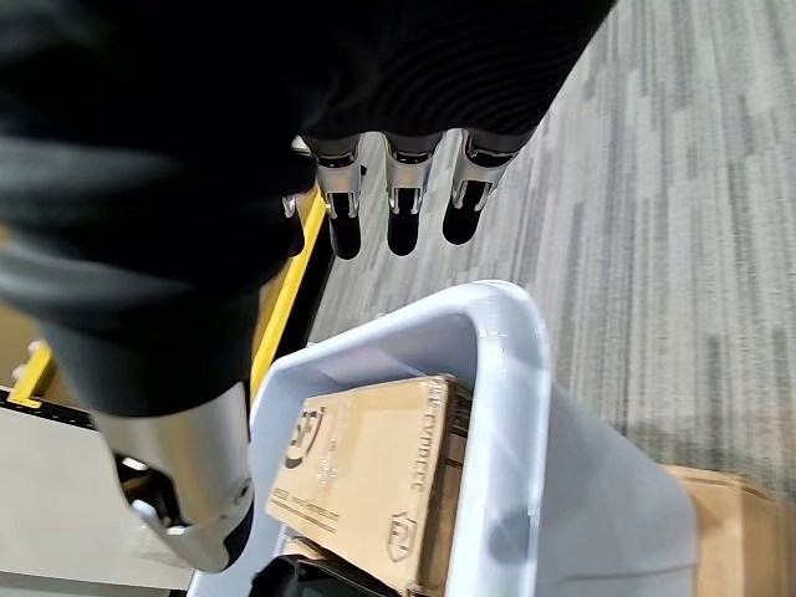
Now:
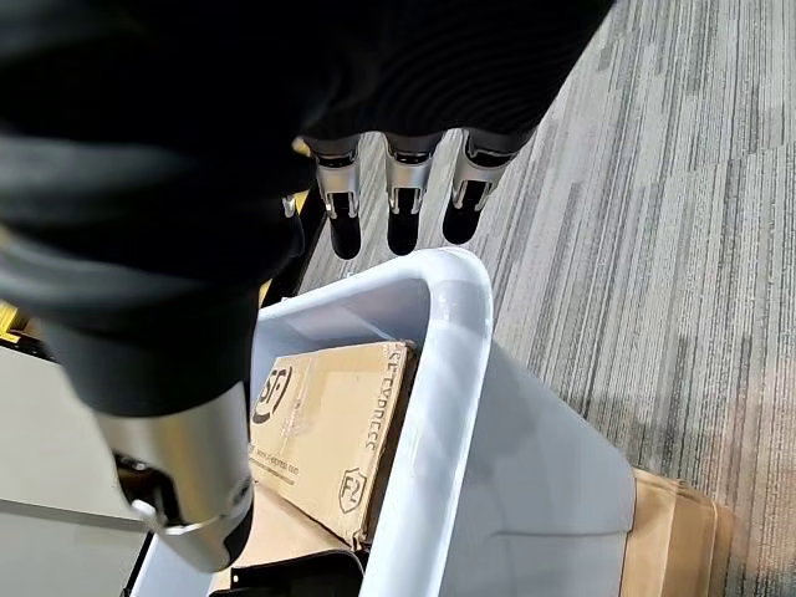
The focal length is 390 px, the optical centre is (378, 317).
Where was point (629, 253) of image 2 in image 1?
[643, 261]
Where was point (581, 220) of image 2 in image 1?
[589, 236]
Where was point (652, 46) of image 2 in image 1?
[634, 72]
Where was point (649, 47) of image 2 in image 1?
[632, 74]
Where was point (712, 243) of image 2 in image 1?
[725, 242]
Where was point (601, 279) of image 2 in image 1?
[618, 289]
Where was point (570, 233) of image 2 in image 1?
[579, 249]
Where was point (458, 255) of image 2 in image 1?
moved
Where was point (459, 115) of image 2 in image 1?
on the gripper
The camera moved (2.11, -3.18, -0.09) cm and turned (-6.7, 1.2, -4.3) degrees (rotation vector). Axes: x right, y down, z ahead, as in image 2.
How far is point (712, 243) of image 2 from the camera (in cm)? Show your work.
In image 1: (725, 242)
Lens distortion: small
Without the rotation = (725, 242) rotated by (6.7, -1.2, 4.3) degrees = (726, 222)
Shift in y = 222 − 243 = -21 px
Pixels from centre = 222 − 317 = -95 px
Depth = (focal length × move down − pixels from centre × move ahead) / shift = (390 × (-3.18) − (-95) × (-0.09)) / (-21) = (-1240.2 − 8.55) / (-21) = -1248.75 / (-21) = 59.5 cm
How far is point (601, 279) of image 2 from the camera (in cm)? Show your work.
In image 1: (618, 289)
Lens distortion: small
Without the rotation = (618, 289) rotated by (6.7, -1.2, 4.3) degrees = (613, 261)
Shift in y = 261 − 279 = -18 px
Pixels from centre = 261 − 317 = -56 px
Depth = (focal length × move down − pixels from centre × move ahead) / shift = (390 × (-3.18) − (-56) × (-0.09)) / (-18) = (-1240.2 − 5.04) / (-18) = -1245.24 / (-18) = 69.2 cm
